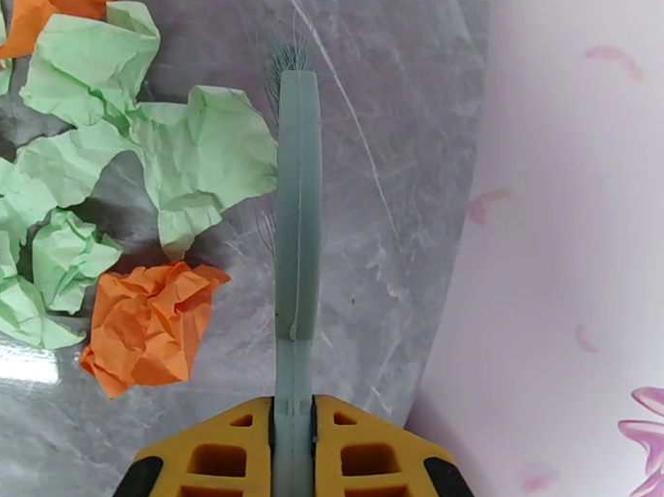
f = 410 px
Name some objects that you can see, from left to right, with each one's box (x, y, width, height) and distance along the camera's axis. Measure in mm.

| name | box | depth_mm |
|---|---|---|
| light green crumpled paper | [20, 2, 140, 125] | 155 |
| light green crumpled paper | [32, 210, 89, 104] | 167 |
| orange crumpled paper | [80, 262, 150, 136] | 190 |
| light green crumpled paper | [130, 87, 147, 173] | 211 |

